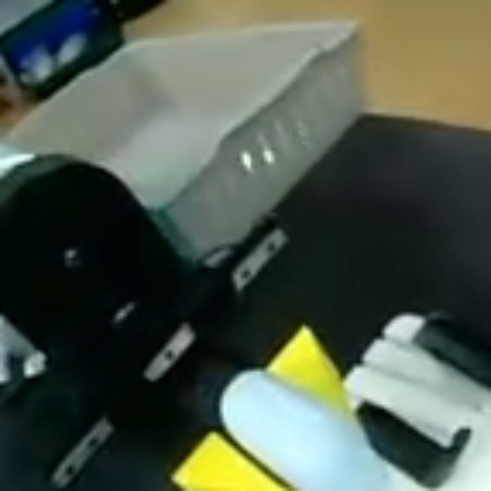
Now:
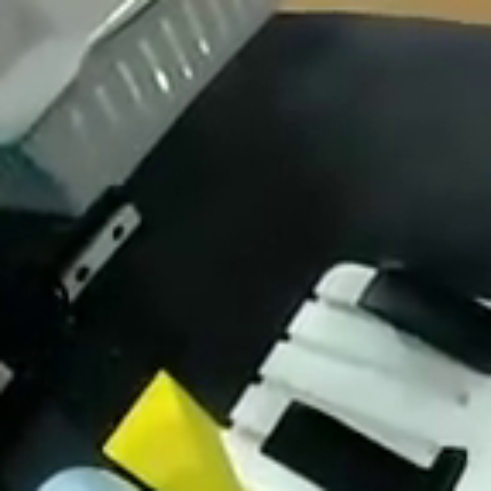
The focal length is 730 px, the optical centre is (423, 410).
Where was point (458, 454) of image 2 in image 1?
[465, 434]
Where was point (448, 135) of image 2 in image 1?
[487, 226]
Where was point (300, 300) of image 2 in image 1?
[372, 339]
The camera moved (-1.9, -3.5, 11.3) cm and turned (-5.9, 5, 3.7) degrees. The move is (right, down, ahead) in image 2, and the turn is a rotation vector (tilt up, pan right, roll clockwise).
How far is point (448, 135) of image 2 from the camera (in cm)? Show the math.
Same point in image 1: (487, 226)
Lens distortion: too large to triangulate
Depth ≈ 32.0 cm
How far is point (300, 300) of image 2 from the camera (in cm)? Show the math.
Same point in image 1: (372, 339)
Lens distortion: small
Without the rotation = (372, 339) rotated by (5.9, -5, -3.7) degrees = (299, 267)
Parallax in y = 267 - 300 = -33 px
Pixels from centre = 267 - 410 = -143 px
Depth = (focal length × move down - pixels from centre × move ahead) / parallax = (730 × (-3.5) - (-143) × 11.3) / (-33) = (-2555 - (-1615.9)) / (-33) = -939.1 / (-33) = 28.5 cm
